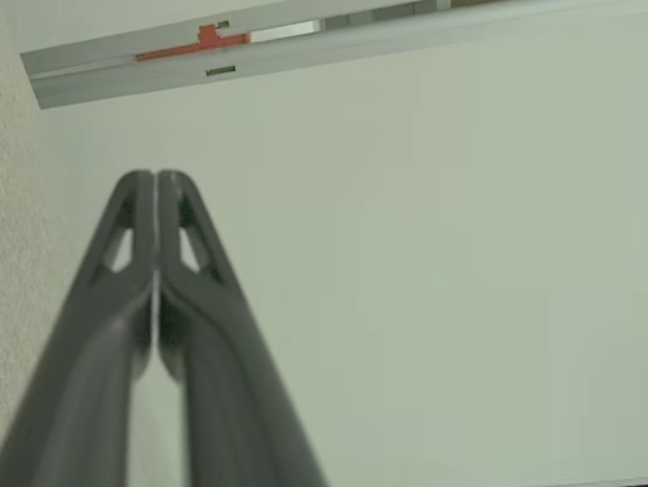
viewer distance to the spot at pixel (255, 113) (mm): 768
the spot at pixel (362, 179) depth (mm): 852
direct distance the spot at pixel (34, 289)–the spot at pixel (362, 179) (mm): 563
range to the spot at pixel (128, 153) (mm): 770
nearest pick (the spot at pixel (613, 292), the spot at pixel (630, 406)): spot at pixel (613, 292)
